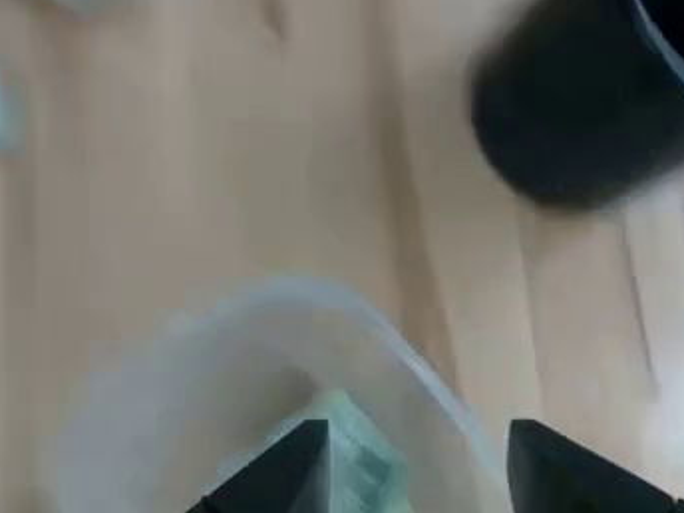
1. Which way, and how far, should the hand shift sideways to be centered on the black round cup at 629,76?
right 0.063 m
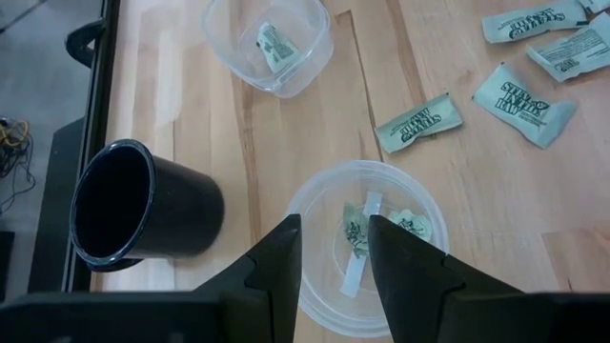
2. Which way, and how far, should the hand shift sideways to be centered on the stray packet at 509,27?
right 0.142 m
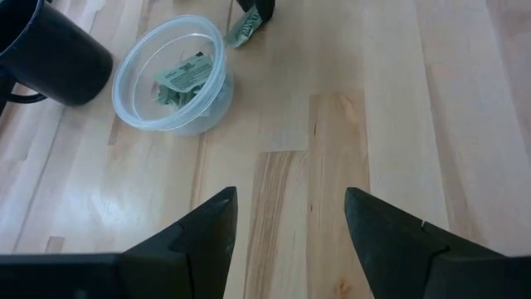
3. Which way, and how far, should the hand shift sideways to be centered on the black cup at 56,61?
left 0.229 m
